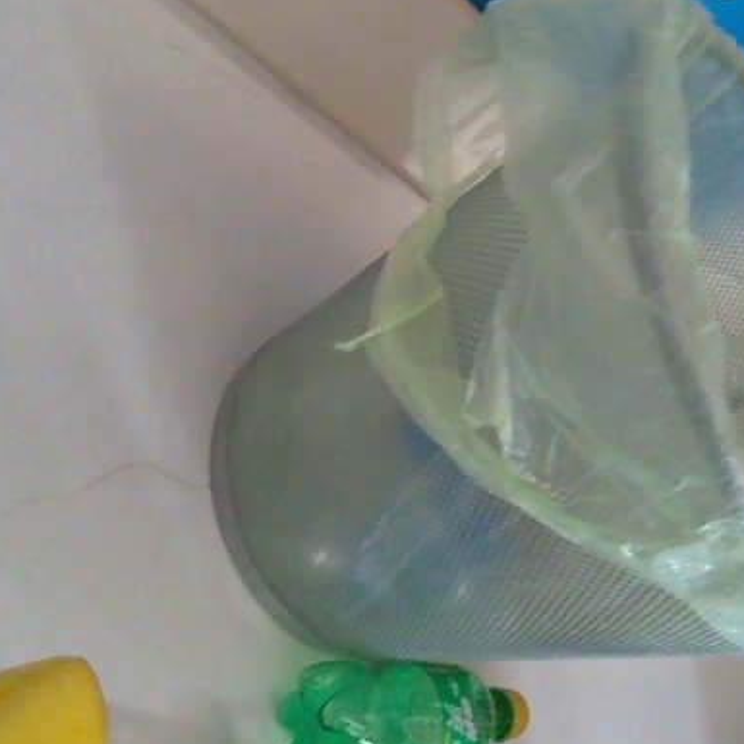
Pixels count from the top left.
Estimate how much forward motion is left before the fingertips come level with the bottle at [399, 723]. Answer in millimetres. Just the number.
206

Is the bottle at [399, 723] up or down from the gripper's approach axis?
down

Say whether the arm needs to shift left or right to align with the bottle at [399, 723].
left

